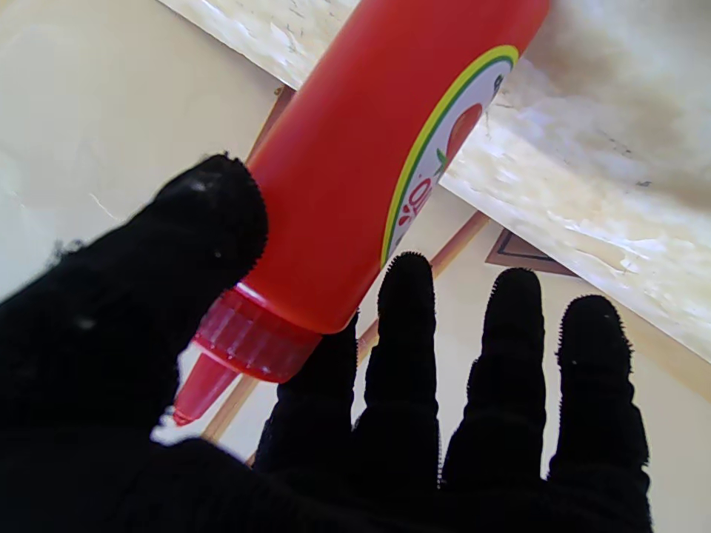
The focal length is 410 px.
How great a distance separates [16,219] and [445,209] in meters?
0.300

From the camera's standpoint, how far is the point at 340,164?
0.094 metres

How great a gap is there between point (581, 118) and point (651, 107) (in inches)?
0.99

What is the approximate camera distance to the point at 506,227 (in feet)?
0.912

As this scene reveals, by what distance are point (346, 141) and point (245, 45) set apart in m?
0.231

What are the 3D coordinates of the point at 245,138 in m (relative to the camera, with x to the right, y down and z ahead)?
(-0.083, -0.097, 0.316)

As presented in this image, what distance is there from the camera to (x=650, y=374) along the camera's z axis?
0.895ft

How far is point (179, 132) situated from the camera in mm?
312

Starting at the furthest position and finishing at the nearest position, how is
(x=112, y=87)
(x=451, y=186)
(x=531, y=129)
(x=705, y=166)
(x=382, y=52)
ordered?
(x=112, y=87) > (x=451, y=186) > (x=531, y=129) > (x=705, y=166) > (x=382, y=52)

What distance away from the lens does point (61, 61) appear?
0.309m

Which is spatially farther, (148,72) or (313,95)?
(148,72)

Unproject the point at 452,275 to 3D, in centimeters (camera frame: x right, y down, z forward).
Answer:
(7.4, 0.6, 30.4)

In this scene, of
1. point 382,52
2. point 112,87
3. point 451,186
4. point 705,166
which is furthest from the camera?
point 112,87

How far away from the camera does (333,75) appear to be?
0.321 ft

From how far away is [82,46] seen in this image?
31.3cm

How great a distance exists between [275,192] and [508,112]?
0.126m

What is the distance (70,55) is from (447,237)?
1.016 ft

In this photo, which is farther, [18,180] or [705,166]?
[18,180]

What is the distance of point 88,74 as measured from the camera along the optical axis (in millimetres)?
310

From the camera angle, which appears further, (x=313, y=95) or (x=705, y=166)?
(x=705, y=166)

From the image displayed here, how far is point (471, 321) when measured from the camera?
0.978 ft

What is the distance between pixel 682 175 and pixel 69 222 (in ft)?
1.153

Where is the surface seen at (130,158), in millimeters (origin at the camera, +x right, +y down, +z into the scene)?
(-162, -78, 304)
